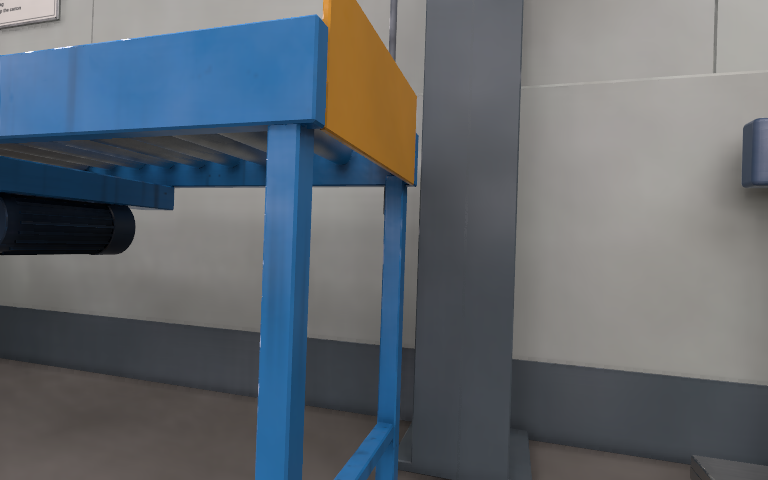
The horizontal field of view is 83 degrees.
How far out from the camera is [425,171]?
3.321 ft

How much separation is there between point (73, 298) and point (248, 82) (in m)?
1.680

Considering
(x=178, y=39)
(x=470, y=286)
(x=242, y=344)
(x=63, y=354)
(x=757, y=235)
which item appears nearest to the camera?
(x=178, y=39)

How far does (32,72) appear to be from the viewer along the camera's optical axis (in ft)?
1.871

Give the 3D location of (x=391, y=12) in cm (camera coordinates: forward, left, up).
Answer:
(96.7, -1.7, 51.0)

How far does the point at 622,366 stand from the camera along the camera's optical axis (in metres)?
1.146

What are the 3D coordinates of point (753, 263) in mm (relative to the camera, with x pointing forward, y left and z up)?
(1068, -914, -58)

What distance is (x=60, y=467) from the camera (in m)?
0.982

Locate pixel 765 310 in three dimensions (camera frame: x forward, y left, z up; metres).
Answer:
(1.059, -0.936, -0.173)

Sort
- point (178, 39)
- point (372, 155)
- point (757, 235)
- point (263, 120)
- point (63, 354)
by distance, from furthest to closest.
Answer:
point (63, 354) → point (757, 235) → point (372, 155) → point (178, 39) → point (263, 120)

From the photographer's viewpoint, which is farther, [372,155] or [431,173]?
[431,173]

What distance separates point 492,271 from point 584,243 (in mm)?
377

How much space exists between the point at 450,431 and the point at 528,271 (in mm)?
491

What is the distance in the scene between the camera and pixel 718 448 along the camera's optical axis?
1.077 meters

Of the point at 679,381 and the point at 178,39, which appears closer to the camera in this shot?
the point at 178,39

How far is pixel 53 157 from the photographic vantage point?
3.260 ft

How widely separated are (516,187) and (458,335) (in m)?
0.357

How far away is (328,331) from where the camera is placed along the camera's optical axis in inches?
54.68

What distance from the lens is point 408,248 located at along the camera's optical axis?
51.90 inches

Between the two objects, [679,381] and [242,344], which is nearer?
[679,381]

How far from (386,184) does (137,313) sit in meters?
1.222

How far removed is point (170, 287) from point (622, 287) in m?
1.473

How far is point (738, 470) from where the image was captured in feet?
2.999
